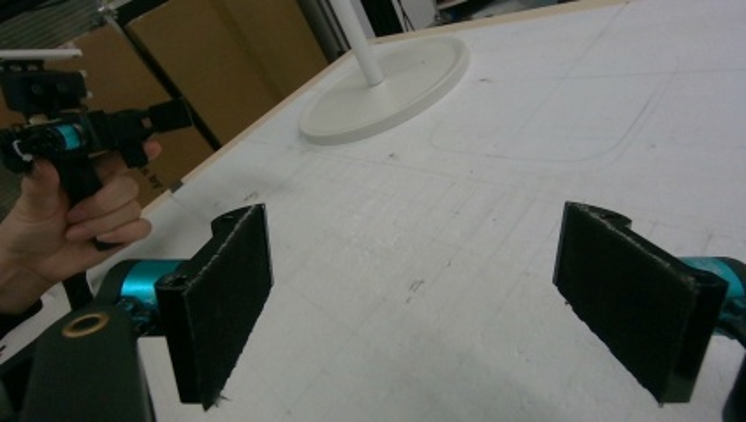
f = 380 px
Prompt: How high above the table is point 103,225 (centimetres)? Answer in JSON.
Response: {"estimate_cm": 6.2}

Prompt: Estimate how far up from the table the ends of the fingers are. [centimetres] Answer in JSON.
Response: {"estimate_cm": 8.2}

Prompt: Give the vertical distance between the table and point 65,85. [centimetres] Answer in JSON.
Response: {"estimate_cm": 15.9}

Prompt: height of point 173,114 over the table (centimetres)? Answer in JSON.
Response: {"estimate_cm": 10.4}

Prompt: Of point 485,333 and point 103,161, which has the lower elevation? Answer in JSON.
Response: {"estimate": "point 485,333"}

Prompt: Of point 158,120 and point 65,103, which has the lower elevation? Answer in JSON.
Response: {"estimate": "point 158,120"}

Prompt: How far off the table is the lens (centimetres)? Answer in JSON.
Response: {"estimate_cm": 15.3}

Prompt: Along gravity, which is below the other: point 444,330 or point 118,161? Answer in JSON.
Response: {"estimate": "point 444,330"}

